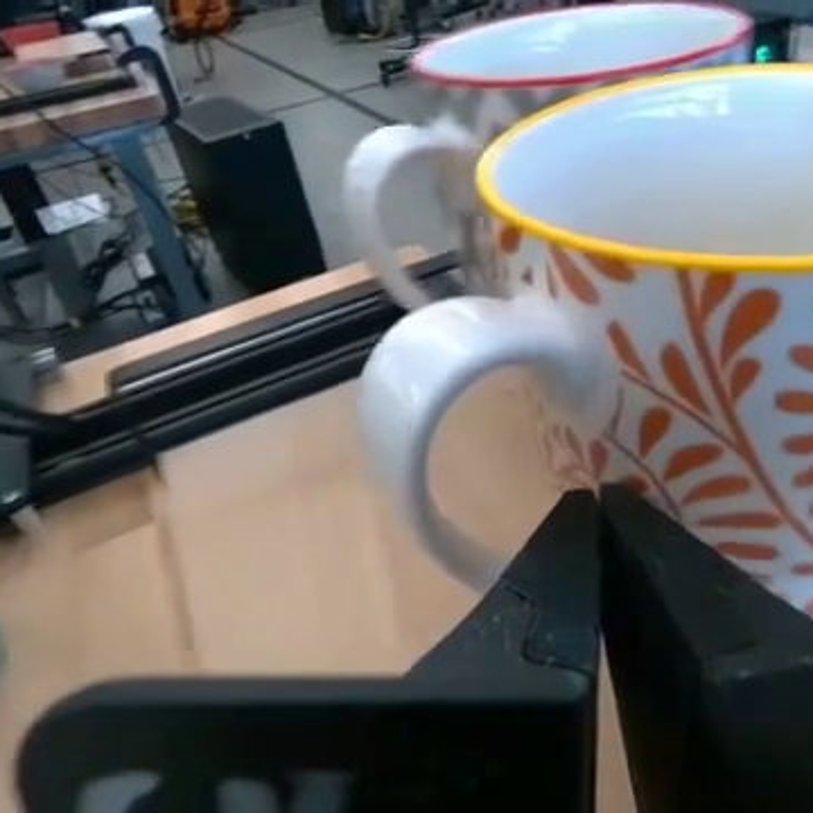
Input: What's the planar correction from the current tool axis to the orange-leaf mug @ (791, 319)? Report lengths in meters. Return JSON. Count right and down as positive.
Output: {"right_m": 0.026, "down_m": -0.033}
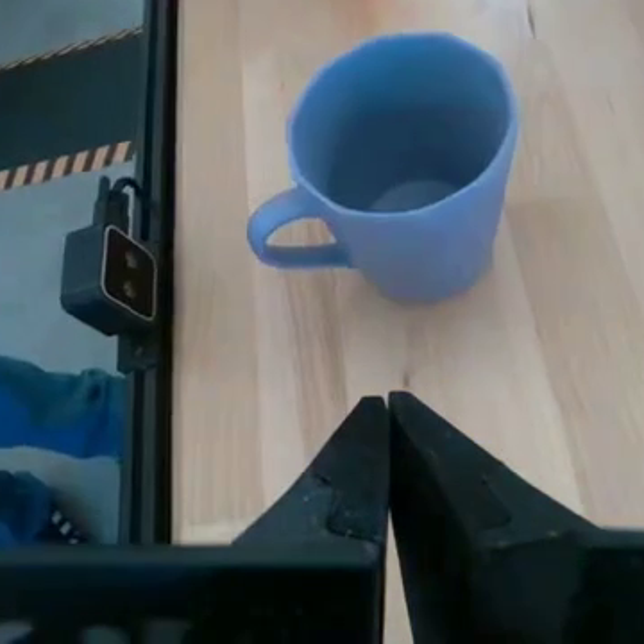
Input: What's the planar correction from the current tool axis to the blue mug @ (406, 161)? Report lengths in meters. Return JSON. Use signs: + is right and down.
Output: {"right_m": 0.029, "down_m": -0.028}
